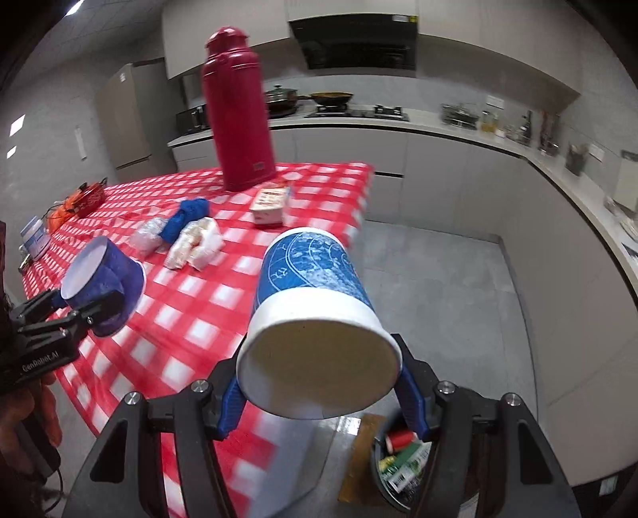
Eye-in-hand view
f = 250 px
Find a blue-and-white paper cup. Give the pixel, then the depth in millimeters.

(315, 303), 84 mm

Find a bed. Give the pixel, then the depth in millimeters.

Not in the image.

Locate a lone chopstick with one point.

Not in frame.

